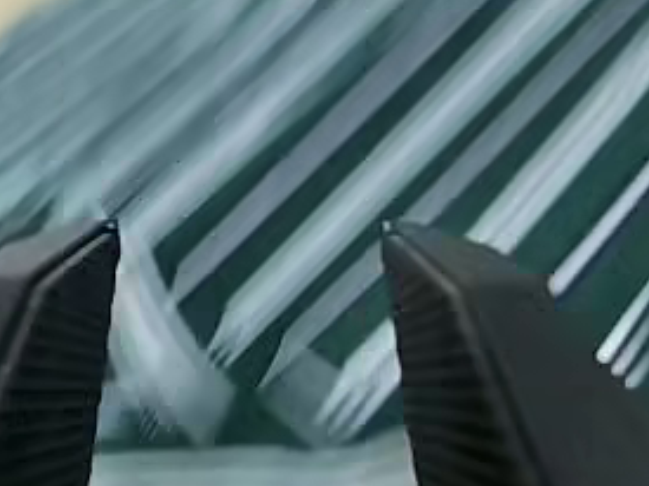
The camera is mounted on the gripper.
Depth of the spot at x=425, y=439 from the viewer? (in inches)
About 3.4 inches.
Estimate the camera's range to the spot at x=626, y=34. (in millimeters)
About 203 millimeters.
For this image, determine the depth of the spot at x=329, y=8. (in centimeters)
About 26.3 centimeters.
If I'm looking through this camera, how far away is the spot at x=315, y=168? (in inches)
About 8.0 inches.
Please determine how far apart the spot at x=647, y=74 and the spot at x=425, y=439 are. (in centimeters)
About 14.1 centimeters.
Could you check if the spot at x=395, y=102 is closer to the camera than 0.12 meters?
No.
